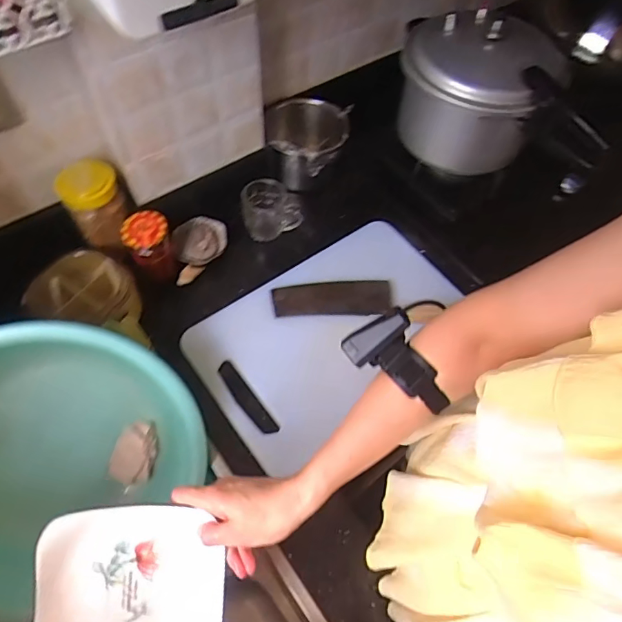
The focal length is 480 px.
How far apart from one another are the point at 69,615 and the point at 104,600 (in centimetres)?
3.2

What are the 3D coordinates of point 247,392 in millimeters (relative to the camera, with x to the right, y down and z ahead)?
(-96, 125, 732)

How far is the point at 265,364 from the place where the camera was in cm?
75.6

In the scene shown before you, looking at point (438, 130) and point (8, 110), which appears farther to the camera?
point (438, 130)

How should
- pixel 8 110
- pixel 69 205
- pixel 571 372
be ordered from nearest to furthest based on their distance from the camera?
pixel 571 372 < pixel 8 110 < pixel 69 205

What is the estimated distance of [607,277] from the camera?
0.323 metres

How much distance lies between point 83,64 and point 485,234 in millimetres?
678

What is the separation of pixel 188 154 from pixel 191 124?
5.2cm

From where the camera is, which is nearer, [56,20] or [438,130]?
[56,20]

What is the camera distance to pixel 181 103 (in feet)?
2.321

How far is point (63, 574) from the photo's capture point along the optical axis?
0.472m

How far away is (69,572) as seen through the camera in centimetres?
47.3

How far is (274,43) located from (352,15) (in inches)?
6.18

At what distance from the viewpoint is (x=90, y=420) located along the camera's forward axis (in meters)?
0.737

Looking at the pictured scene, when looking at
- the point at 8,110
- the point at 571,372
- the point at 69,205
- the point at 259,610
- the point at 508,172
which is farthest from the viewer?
the point at 508,172

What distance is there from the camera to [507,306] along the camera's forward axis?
40.5 centimetres

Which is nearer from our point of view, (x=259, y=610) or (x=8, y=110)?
(x=8, y=110)

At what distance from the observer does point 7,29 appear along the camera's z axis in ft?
1.576

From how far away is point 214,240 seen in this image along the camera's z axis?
838 millimetres

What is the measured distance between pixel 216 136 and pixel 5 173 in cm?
31.1

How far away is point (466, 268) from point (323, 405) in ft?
1.231

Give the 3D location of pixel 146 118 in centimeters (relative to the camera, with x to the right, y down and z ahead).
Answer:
(-23.9, -28.0, 69.9)

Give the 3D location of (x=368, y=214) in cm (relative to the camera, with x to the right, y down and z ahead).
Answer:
(11.4, -19.0, 94.4)
